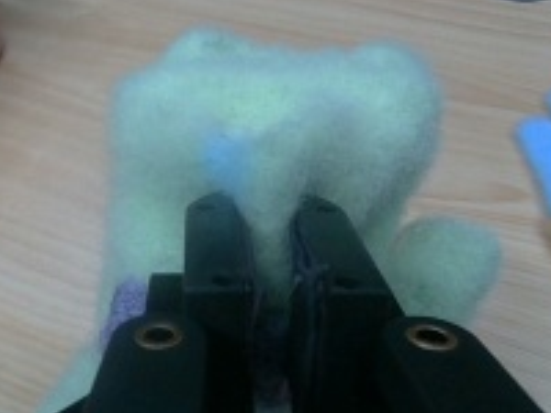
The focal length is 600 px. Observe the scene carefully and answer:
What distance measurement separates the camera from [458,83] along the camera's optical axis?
1.073ft

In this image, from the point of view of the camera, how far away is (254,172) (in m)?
0.09

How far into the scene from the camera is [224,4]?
1.242 feet

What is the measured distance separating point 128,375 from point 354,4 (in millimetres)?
347

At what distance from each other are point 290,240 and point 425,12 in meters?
0.31

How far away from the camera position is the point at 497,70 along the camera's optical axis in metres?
0.33

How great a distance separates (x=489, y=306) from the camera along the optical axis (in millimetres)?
250

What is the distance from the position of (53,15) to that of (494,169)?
28.4cm

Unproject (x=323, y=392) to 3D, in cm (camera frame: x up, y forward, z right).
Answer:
(-2.4, 7.8, 0.6)

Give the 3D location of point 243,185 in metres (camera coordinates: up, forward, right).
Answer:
(0.003, 0.090, -0.005)

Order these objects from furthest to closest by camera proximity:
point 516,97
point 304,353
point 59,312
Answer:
point 516,97 > point 59,312 > point 304,353

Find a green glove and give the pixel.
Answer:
(274, 128)

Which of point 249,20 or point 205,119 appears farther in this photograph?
point 249,20

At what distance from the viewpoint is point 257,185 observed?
3.53 inches

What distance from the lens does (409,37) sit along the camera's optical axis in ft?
1.15

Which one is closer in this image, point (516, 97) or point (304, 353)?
point (304, 353)

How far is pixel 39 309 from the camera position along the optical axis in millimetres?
253

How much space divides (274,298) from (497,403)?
0.123 ft
